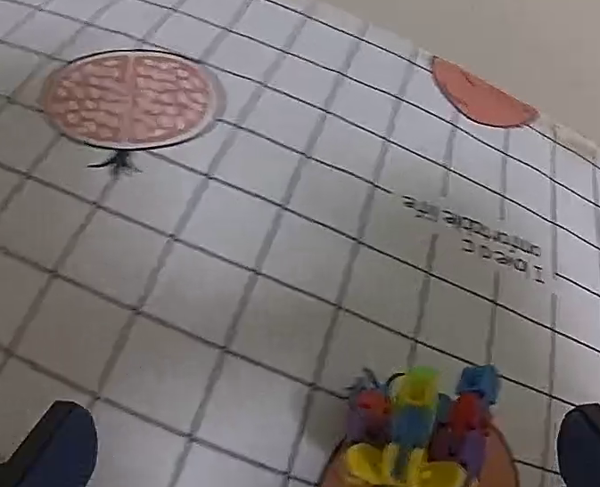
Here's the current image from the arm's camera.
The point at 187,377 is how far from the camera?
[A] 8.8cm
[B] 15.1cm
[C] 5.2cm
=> B
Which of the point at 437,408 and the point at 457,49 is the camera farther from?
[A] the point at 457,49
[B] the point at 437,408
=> A
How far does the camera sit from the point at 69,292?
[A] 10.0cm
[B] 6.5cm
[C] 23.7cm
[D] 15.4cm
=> D
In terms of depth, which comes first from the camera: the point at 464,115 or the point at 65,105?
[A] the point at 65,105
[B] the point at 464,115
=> A
